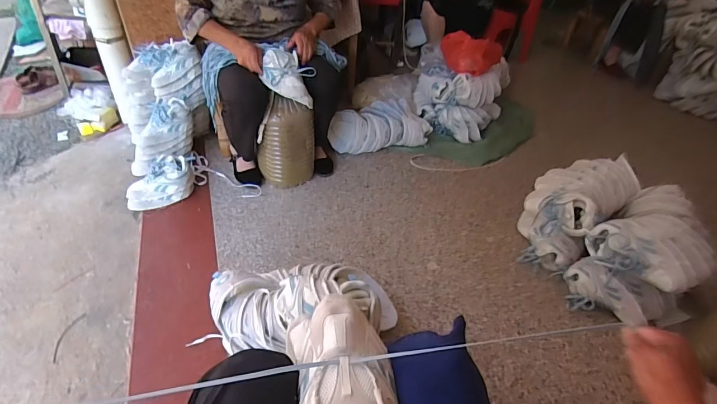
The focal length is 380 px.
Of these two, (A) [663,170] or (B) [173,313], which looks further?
(A) [663,170]

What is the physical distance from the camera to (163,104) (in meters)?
1.30

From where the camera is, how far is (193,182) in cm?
132.7

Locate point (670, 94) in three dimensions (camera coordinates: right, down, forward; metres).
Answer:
(1.773, -0.612, 2.168)

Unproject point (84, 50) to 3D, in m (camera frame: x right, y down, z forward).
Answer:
(-1.308, -0.721, 1.817)

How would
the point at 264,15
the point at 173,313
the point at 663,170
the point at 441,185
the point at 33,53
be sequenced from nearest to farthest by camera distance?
the point at 173,313 → the point at 264,15 → the point at 441,185 → the point at 663,170 → the point at 33,53

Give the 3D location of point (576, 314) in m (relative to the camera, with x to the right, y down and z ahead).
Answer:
(0.617, 0.318, 1.080)

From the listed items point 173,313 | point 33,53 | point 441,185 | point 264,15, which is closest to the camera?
point 173,313

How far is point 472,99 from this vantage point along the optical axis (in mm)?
1550

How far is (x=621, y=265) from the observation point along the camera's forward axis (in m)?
0.98

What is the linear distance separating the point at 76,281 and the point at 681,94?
9.494 ft

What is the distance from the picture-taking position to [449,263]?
3.919ft

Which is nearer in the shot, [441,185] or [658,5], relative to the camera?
[441,185]

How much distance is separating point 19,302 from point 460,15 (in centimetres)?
222.9

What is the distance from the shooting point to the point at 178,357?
89.9cm

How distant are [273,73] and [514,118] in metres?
1.20

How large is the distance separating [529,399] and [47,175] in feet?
5.74

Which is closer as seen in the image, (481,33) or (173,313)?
(173,313)

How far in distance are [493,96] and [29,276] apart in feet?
5.66

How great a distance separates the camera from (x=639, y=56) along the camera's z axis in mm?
2275

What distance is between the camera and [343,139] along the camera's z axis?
1.54m

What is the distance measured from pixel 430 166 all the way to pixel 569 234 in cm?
61.5

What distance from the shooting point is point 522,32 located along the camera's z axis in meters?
2.37
